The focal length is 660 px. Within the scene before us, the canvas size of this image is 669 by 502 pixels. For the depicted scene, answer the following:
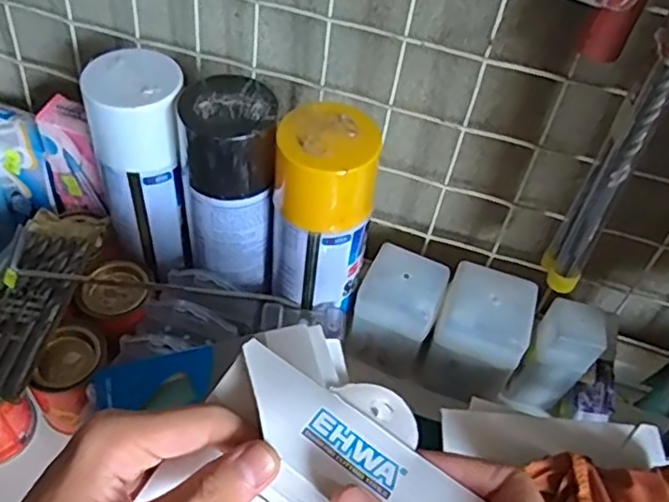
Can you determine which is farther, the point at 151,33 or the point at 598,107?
the point at 151,33

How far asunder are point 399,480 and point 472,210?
30.1 centimetres

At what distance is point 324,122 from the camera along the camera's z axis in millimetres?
399

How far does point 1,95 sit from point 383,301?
0.400 metres

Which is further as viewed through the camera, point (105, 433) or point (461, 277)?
point (461, 277)

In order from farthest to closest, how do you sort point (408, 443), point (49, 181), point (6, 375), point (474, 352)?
point (49, 181) > point (474, 352) > point (6, 375) > point (408, 443)

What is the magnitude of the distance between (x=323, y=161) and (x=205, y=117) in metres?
0.077

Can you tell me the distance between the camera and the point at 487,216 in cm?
52.4

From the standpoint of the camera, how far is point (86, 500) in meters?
0.233

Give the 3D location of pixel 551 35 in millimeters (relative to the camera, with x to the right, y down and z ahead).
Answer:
(133, -132, 406)

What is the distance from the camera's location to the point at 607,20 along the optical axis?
0.348m

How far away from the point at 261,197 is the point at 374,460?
213mm

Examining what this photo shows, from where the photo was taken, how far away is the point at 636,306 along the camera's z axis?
0.535m

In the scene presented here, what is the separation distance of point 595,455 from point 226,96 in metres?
0.308

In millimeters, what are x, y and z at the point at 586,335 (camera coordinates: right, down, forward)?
(170, 57, 448)

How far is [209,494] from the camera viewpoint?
243 millimetres

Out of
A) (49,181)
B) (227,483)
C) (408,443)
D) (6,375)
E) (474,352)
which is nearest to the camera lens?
(227,483)

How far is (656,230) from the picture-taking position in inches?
18.13

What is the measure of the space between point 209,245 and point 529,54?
0.806 feet

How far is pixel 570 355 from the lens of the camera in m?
0.457

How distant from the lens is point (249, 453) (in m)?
0.250

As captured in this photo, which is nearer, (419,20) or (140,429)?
(140,429)

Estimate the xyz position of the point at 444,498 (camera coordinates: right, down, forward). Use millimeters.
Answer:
(44, 99, 262)
